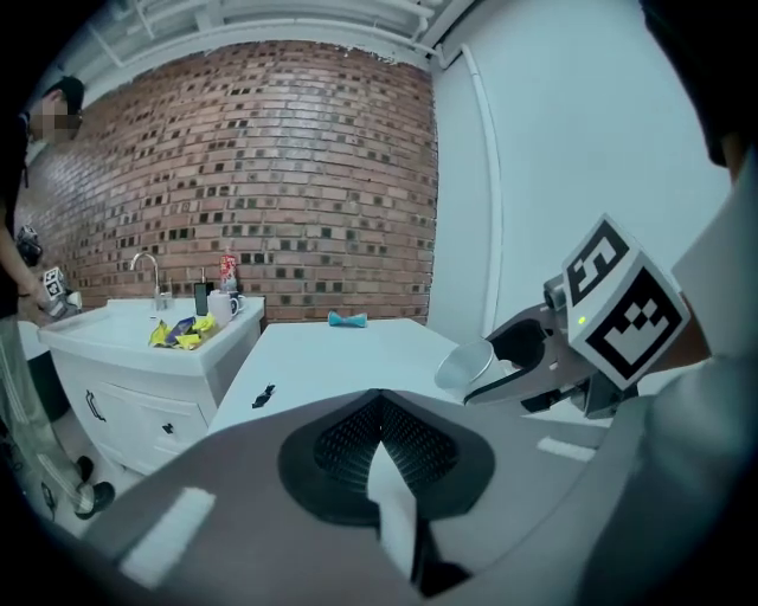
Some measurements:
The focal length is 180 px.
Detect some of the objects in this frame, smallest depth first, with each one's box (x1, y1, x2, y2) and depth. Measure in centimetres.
white mug: [207, 290, 233, 328]; 49.1 cm
white mug: [230, 294, 245, 317]; 53.5 cm
blue bow-shaped object: [328, 311, 367, 328]; 62.8 cm

